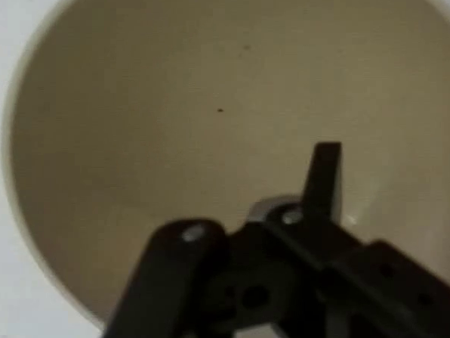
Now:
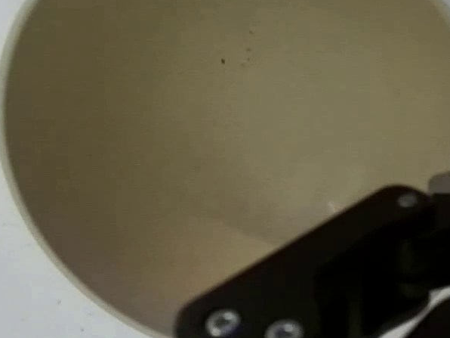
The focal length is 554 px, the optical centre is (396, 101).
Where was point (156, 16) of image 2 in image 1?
[54, 33]
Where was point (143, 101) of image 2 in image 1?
[54, 122]
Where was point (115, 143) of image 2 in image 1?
[27, 167]
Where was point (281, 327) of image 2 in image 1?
on the gripper
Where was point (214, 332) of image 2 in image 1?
on the gripper
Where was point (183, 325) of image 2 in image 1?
on the gripper
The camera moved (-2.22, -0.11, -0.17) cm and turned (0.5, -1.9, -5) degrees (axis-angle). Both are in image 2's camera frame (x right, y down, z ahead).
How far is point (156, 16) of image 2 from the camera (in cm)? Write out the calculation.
Match in image 1: (54, 33)
Lens distortion: small
Without the rotation = (54, 33) rotated by (-0.5, 1.9, 5) degrees = (86, 11)
Shift in x = 86 - 156 = -70 px
Pixels from centre = 86 - 396 = -310 px
Depth = (focal length * move right - pixels from centre * move ahead) / shift = (554 * (-2.22) - (-310) * (-0.17)) / (-70) = (-1229.88 - 52.7) / (-70) = -1282.58 / (-70) = 18.3 cm
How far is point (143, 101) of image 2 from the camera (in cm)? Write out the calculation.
Match in image 1: (54, 122)
Lens distortion: small
Without the rotation = (54, 122) rotated by (-0.5, 1.9, 5) degrees = (78, 98)
Shift in x = 78 - 143 = -65 px
Pixels from centre = 78 - 396 = -318 px
Depth = (focal length * move right - pixels from centre * move ahead) / shift = (554 * (-2.22) - (-318) * (-0.17)) / (-65) = (-1229.88 - 54.06) / (-65) = -1283.94 / (-65) = 19.8 cm
